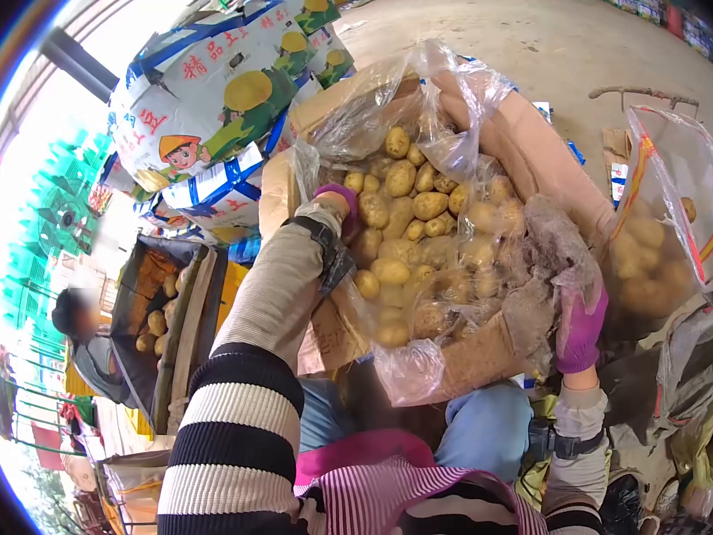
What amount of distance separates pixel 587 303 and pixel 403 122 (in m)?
0.52

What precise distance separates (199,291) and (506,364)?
0.52m

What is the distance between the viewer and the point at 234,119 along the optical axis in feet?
1.45

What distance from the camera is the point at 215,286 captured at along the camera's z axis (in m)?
0.48

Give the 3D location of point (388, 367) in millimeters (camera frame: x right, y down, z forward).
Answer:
(40, 128, 335)

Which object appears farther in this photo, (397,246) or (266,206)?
(397,246)

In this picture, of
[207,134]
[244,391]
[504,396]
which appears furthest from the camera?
[207,134]

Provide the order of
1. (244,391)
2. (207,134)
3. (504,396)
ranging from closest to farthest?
1. (244,391)
2. (504,396)
3. (207,134)

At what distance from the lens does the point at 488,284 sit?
1.370 feet

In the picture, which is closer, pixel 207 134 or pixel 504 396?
pixel 504 396

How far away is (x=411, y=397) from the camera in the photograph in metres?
0.32

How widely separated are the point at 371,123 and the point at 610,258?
552 mm

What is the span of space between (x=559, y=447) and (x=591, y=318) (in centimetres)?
19.0

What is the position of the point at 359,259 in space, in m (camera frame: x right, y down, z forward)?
(0.005, -0.018, 0.572)

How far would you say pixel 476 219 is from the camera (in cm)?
46.9

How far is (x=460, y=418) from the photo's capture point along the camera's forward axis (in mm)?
341

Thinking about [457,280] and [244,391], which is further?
[457,280]

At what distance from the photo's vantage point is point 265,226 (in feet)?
1.49

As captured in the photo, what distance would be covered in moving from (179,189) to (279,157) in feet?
1.07

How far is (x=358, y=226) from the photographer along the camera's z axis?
0.59 m

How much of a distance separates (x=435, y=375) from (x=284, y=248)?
23.6cm

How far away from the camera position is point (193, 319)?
44.0 centimetres

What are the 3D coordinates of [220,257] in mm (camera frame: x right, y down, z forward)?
(-265, -23, 488)
